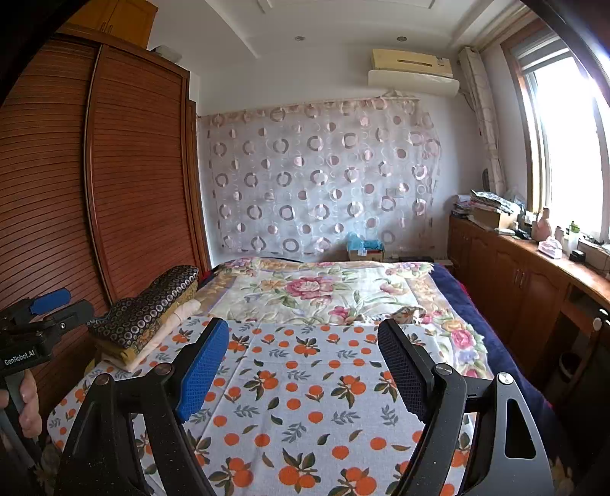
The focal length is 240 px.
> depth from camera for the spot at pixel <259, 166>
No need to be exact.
7 feet
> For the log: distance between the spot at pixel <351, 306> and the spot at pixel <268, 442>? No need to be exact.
3 feet
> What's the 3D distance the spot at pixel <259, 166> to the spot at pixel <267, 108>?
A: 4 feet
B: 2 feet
B
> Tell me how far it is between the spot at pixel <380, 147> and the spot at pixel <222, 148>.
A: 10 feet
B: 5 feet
B
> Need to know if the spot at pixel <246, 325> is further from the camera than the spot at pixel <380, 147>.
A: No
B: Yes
A
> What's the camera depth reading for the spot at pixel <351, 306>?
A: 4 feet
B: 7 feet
A
